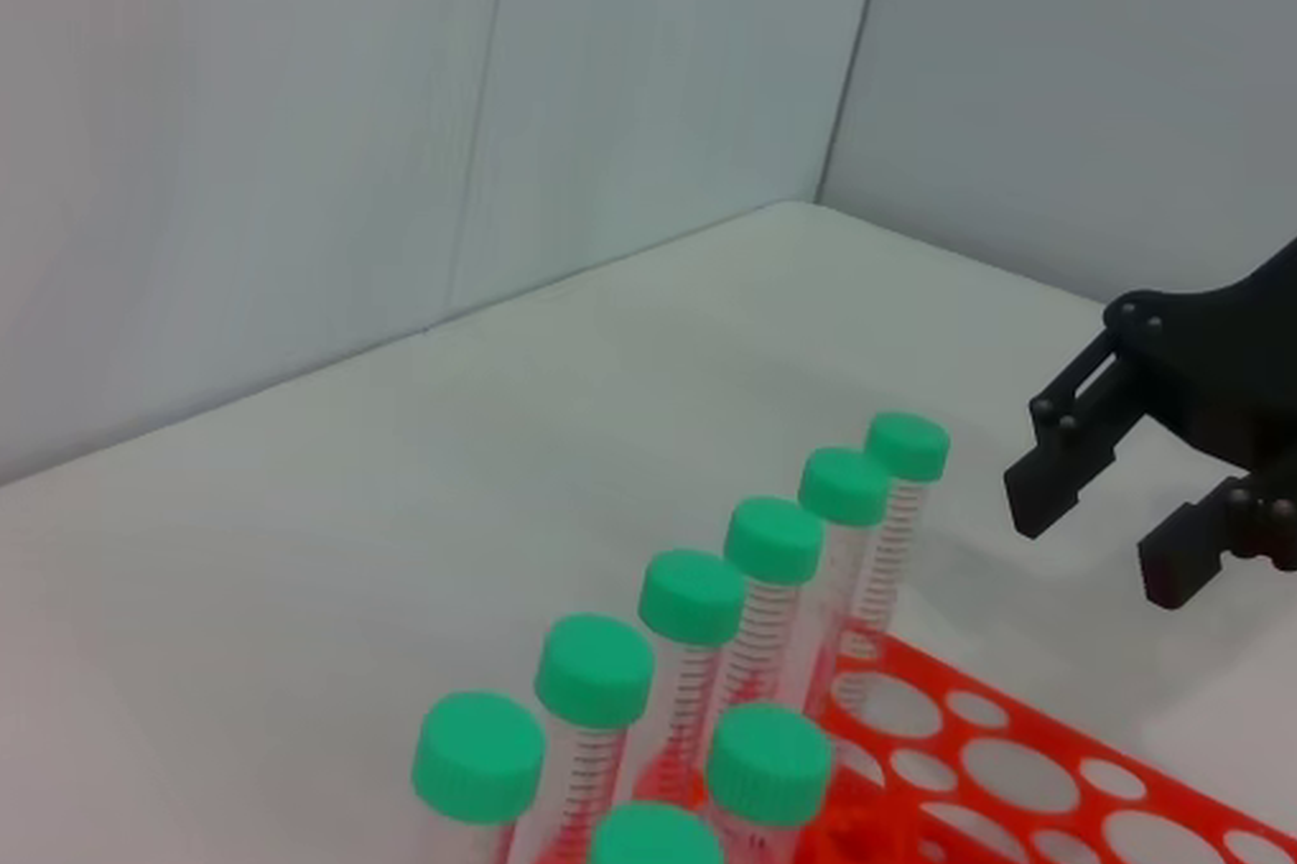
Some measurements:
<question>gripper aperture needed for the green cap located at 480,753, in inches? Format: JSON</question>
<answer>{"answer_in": 0.8}</answer>
